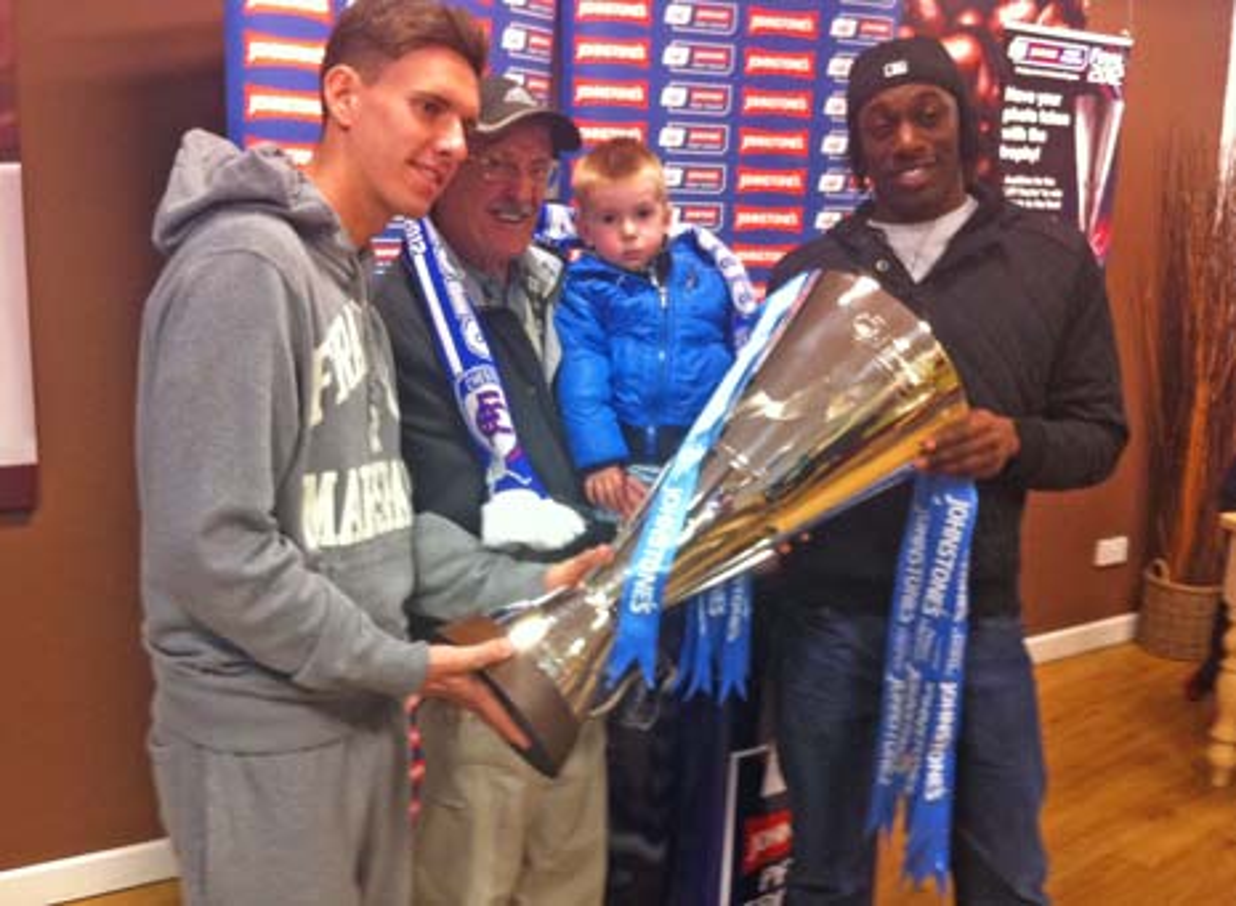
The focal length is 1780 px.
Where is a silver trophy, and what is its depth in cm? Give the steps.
Position in the image: (745, 490)
Edges: (506, 708), (921, 320)
Size in the image = √((921 − 506)² + (708 − 320)²) = 568 px
Actual size ≈ 74.0 cm
Depth = focal length × actual size / size in the image = 1780 × 74.0 / 568 = 231.9 cm
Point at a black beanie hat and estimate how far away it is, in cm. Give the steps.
Position in the image: (907, 73)
Edges: (851, 81), (968, 94)
Size in the image = √((968 − 851)² + (94 − 81)²) = 118 px
Actual size ≈ 17.5 cm
Depth = focal length × actual size / size in the image = 1780 × 17.5 / 118 = 264.0 cm
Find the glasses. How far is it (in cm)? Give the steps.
Position in the image: (514, 171)
Edges: (469, 160), (556, 174)
Size in the image = √((556 − 469)² + (174 − 160)²) = 88 px
Actual size ≈ 12.4 cm
Depth = focal length × actual size / size in the image = 1780 × 12.4 / 88 = 250.8 cm
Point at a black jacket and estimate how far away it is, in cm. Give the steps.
Position in the image: (1006, 370)
Edges: (883, 609), (1043, 216)
Size in the image = √((1043 − 883)² + (609 − 216)²) = 424 px
Actual size ≈ 62.7 cm
Depth = focal length × actual size / size in the image = 1780 × 62.7 / 424 = 263.2 cm
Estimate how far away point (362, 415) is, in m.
2.228
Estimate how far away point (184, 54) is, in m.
3.359
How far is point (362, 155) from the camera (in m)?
2.235
